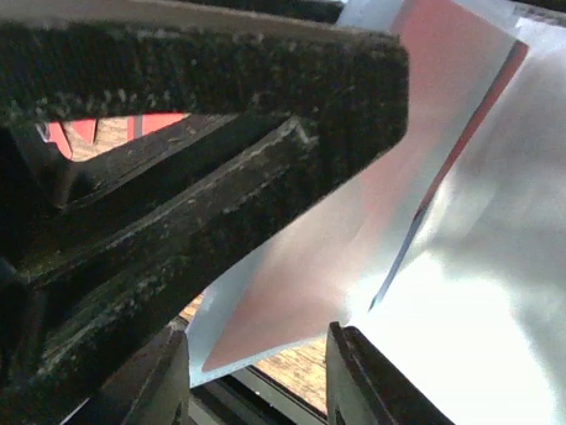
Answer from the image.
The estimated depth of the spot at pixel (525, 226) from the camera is 4.4 inches.
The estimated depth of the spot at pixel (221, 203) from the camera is 2.4 inches.
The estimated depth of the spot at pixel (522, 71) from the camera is 4.3 inches.
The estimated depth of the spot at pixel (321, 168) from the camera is 2.4 inches.
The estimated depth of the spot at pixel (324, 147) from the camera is 2.3 inches.
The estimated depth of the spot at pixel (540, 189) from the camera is 4.3 inches.
